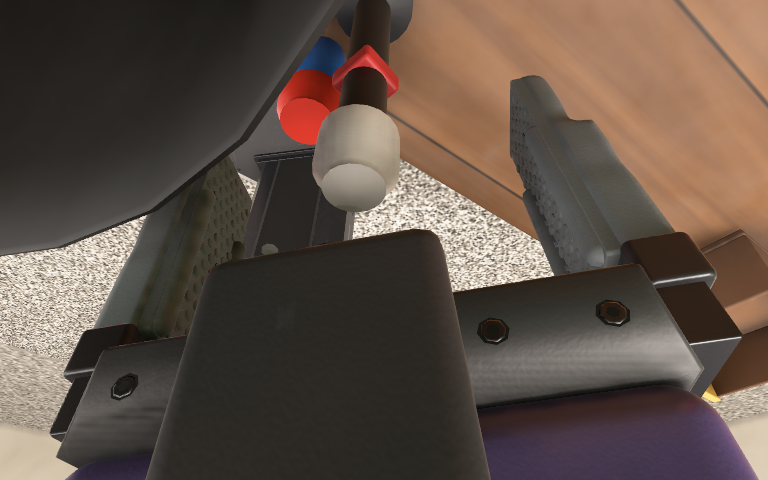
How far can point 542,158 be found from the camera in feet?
0.369

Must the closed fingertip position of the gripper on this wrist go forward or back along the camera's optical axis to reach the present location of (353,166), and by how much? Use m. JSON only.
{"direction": "back", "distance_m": 0.023}

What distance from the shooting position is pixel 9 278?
192.7 centimetres

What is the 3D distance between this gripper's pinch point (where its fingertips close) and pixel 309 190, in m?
0.836

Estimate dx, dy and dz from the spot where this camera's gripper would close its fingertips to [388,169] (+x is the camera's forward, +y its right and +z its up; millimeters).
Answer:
(-16, 6, -11)

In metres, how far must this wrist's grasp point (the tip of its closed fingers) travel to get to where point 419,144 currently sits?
0.152

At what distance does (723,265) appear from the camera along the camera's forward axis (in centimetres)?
35.0

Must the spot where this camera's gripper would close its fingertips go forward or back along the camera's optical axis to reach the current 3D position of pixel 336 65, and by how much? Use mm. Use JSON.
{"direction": "forward", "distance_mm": 83}

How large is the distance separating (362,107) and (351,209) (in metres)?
0.033

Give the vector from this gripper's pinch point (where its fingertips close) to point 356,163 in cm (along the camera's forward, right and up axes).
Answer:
(-2.3, -0.3, -1.0)

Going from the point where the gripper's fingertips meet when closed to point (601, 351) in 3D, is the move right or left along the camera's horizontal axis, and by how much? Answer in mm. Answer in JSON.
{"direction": "right", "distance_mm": 36}

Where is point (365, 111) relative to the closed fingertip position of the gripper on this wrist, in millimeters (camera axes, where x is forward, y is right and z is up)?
(-12, -1, 8)

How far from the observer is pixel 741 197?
32.7 centimetres

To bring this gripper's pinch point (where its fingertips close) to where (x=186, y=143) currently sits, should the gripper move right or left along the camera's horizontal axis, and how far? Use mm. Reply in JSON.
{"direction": "left", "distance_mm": 36}

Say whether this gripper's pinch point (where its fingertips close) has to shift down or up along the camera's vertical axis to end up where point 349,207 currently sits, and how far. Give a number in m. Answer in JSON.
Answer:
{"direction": "down", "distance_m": 0.022}

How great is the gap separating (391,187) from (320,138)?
27 mm

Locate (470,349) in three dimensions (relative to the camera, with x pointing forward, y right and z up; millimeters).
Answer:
(68, 13, -16)

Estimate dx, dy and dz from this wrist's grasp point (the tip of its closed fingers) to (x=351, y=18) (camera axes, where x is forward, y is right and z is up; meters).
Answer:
(0.074, -0.012, 0.080)

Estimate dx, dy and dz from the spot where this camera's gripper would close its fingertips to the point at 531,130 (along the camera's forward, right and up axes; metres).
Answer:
(-0.034, 0.044, -0.003)

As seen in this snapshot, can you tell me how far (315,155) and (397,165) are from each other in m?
0.026
